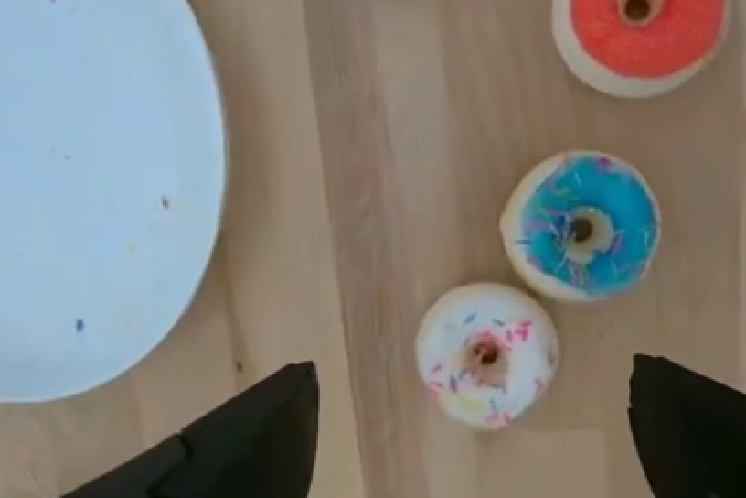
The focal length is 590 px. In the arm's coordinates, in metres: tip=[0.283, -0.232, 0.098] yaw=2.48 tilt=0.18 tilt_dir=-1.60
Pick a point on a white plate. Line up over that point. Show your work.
White plate: at (26, 160)
Spot straight below the gripper: (476, 265)
Gap right in the image ≈ -0.171 m
Gap up in the image ≈ 0.038 m
Image right, in the arm's axes = (cos(yaw), sin(yaw)) = (cos(2.48), sin(2.48)) = (-0.789, 0.614)
Image up, in the arm's axes = (-sin(yaw), cos(yaw)) = (-0.614, -0.789)
Move = gap right · image right + gap up · image up = -0.171 · (-0.789, 0.614) + 0.038 · (-0.614, -0.789) = (0.112, -0.135) m
Target = tip + move = (0.283, -0.232) + (0.112, -0.135) = (0.395, -0.367) m
Length of the move = √(0.112² + (-0.135)²) = 0.175 m
Lined up to begin with (within 0.02 m)? 0.175 ≥ 0.02, so no
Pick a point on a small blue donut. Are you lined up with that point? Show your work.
Small blue donut: at (582, 216)
Spot straight below the gripper: (476, 265)
Gap right in the image ≈ 0.034 m
Gap up in the image ≈ 0.020 m
Image right, in the arm's axes = (cos(yaw), sin(yaw)) = (cos(2.48), sin(2.48)) = (-0.789, 0.614)
Image up, in the arm's axes = (-sin(yaw), cos(yaw)) = (-0.614, -0.789)
Move = gap right · image right + gap up · image up = 0.034 · (-0.789, 0.614) + 0.020 · (-0.614, -0.789) = (-0.039, 0.005) m
Target = tip + move = (0.283, -0.232) + (-0.039, 0.005) = (0.244, -0.227) m
Length of the move = √((-0.039)² + 0.005²) = 0.039 m
Lined up (within 0.02 m)? 0.039 ≥ 0.02, so no
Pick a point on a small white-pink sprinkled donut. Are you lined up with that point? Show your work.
Small white-pink sprinkled donut: at (489, 343)
Spot straight below the gripper: (476, 265)
Gap right in the image ≈ 0.005 m
Gap up in the image ≈ -0.024 m
Image right, in the arm's axes = (cos(yaw), sin(yaw)) = (cos(2.48), sin(2.48)) = (-0.789, 0.614)
Image up, in the arm's axes = (-sin(yaw), cos(yaw)) = (-0.614, -0.789)
Move = gap right · image right + gap up · image up = 0.005 · (-0.789, 0.614) + (-0.024) · (-0.614, -0.789) = (0.011, 0.022) m
Target = tip + move = (0.283, -0.232) + (0.011, 0.022) = (0.294, -0.210) m
Length of the move = √(0.011² + 0.022²) = 0.025 m
Lined up (within 0.02 m)? 0.025 ≥ 0.02, so no
